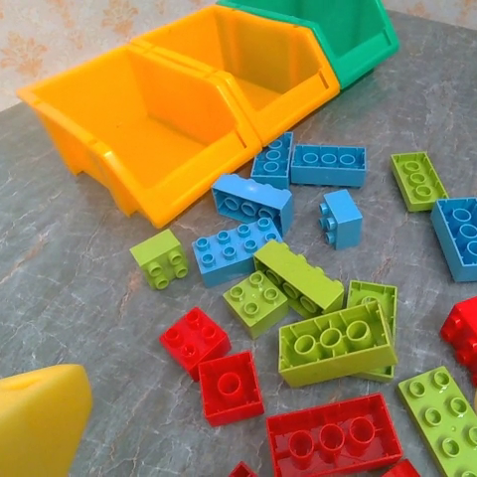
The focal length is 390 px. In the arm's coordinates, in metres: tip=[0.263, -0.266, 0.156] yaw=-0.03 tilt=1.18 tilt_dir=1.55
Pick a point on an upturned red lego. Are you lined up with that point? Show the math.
Upturned red lego: pixel (333, 437)
Spot straight below the gripper: below the image
Error right in the image ≈ 0.021 m
Error up in the image ≈ 0.022 m
Image right, in the arm's axes = (cos(yaw), sin(yaw)) = (cos(-0.03), sin(-0.03)) = (1.000, -0.030)
Image up, in the arm's axes = (-sin(yaw), cos(yaw)) = (0.030, 1.000)
Move = error right × image right + error up × image up = 0.021 × (1.000, -0.030) + 0.022 × (0.030, 1.000) = (0.022, 0.021) m
Target = tip + move = (0.263, -0.266) + (0.022, 0.021) = (0.285, -0.245) m
Length of the move = √(0.022² + 0.021²) = 0.030 m
Lined up (within 0.02 m)? 0.030 ≥ 0.02, so no
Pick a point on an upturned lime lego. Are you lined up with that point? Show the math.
Upturned lime lego: pixel (337, 343)
Spot straight below the gripper: below the image
Error right in the image ≈ 0.026 m
Error up in the image ≈ 0.066 m
Image right, in the arm's axes = (cos(yaw), sin(yaw)) = (cos(-0.03), sin(-0.03)) = (1.000, -0.030)
Image up, in the arm's axes = (-sin(yaw), cos(yaw)) = (0.030, 1.000)
Move = error right × image right + error up × image up = 0.026 × (1.000, -0.030) + 0.066 × (0.030, 1.000) = (0.028, 0.065) m
Target = tip + move = (0.263, -0.266) + (0.028, 0.065) = (0.291, -0.201) m
Length of the move = √(0.028² + 0.065²) = 0.071 m
Lined up (within 0.02 m)? 0.071 ≥ 0.02, so no
